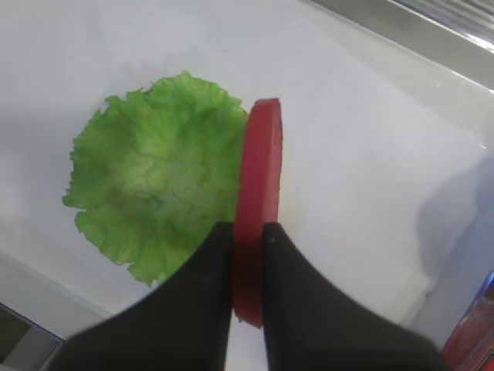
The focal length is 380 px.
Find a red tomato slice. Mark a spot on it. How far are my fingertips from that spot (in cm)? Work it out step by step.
Where the fingertips would meet: at (247, 251), depth ≈ 12.2 cm
Red tomato slice: at (262, 178), depth ≈ 10.6 cm
Ahead = object depth - fingertip depth = 10.6 - 12.2 = -1.6 cm
Right of the fingertips ≈ 0.4 cm
Down from the fingertips ≈ -2.4 cm
Straight-line distance = √(ahead² + right² + down²) = √((-1.6)² + 0.4² + (-2.4)²) = 2.9 cm
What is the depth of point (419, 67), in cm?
20.7
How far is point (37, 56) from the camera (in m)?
0.232
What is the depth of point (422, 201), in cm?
21.4
